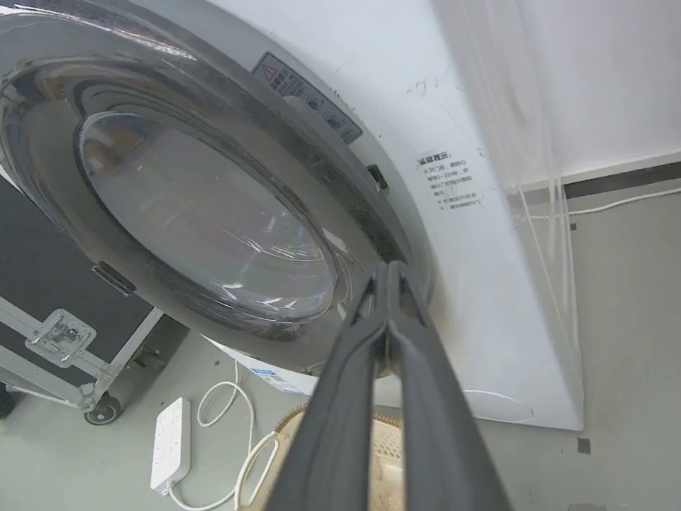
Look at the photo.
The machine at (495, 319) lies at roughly 30.7 centimeters from the camera.
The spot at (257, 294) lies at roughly 49.5 centimeters from the camera.
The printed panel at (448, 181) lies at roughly 22.0 centimeters from the camera.
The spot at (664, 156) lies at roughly 58.8 centimeters from the camera.
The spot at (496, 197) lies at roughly 21.4 centimeters from the camera.
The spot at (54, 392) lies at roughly 96.4 centimeters from the camera.
